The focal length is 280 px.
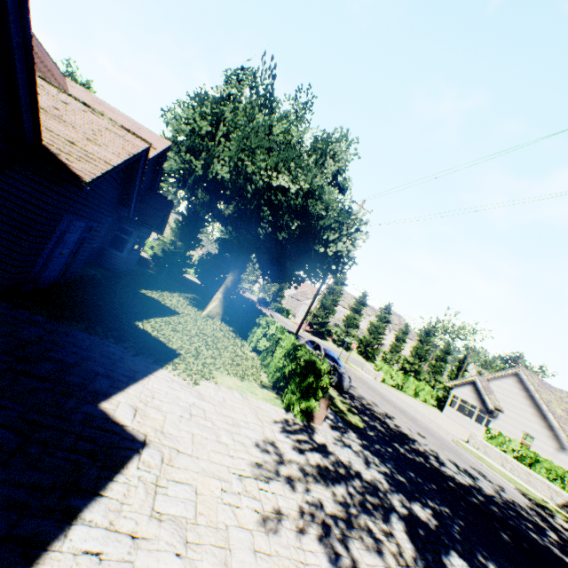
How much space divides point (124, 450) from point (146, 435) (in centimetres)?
53

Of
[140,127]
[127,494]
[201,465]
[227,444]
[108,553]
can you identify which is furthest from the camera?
[140,127]

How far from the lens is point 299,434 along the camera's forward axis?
737cm

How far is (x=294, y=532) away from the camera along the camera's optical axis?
4.07 meters

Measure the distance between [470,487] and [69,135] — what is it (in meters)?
16.8

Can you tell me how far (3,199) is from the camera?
6512 millimetres

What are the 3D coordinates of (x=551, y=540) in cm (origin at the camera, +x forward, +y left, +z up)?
(911, -858, -824)

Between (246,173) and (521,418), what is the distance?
1258 inches

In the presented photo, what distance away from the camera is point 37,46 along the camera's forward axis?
11.3 meters

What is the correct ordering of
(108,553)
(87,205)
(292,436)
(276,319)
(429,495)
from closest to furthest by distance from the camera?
(108,553)
(292,436)
(429,495)
(87,205)
(276,319)

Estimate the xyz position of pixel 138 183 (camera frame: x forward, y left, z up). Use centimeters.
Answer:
(1002, 515, 355)

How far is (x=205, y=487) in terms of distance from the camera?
4047 millimetres

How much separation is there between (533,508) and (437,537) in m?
10.7

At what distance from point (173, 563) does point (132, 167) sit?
10.4 m

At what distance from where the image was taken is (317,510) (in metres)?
4.78

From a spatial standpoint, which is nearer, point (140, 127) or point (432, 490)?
point (432, 490)

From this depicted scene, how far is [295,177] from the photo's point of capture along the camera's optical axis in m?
11.3

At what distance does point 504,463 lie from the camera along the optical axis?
56.1 ft

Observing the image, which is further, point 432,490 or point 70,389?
point 432,490

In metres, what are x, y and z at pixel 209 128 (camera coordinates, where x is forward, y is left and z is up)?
(13.08, 3.41, 7.17)

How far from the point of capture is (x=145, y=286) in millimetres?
16078

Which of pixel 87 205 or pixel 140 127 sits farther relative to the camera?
pixel 140 127

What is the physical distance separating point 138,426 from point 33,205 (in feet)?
19.2
